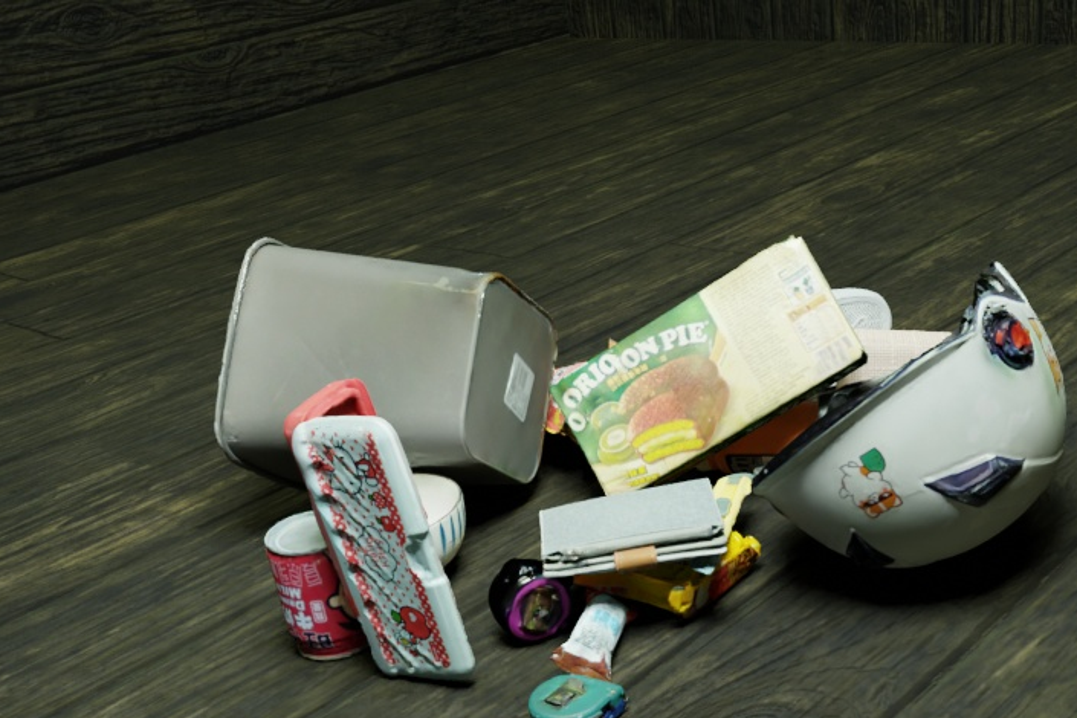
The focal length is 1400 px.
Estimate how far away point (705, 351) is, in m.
1.113
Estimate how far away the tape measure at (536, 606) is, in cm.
100.5
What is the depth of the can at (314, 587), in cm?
102.2
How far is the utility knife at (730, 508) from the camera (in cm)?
104.8
